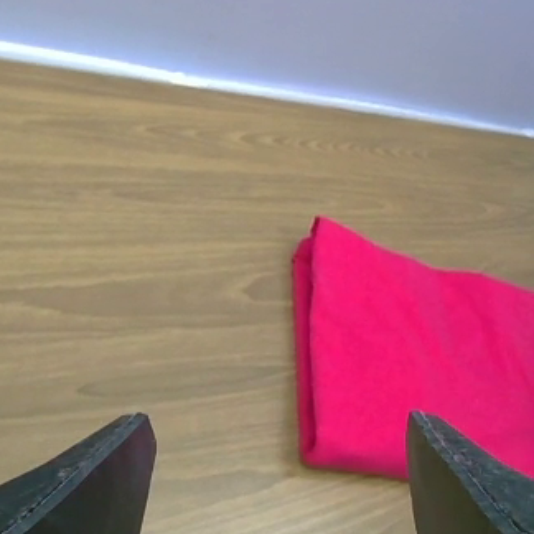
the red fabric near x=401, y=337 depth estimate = 0.531 m
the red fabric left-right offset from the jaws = 0.086 m to the right
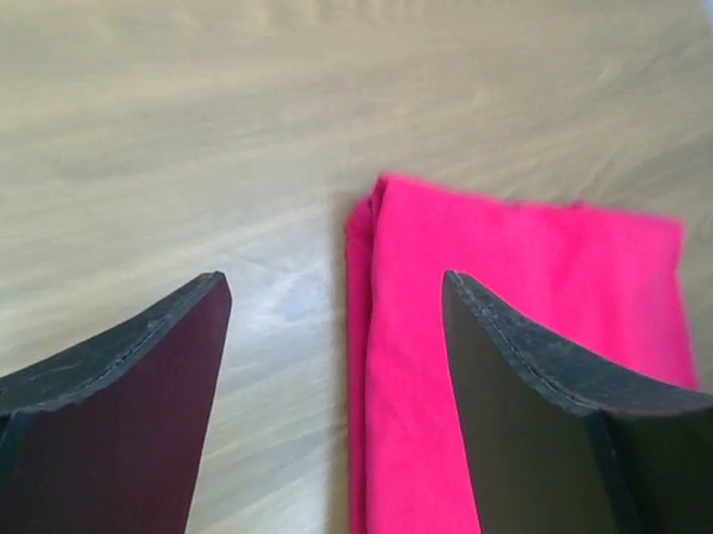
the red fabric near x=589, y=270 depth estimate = 0.417 m
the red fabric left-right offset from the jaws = 0.176 m to the right
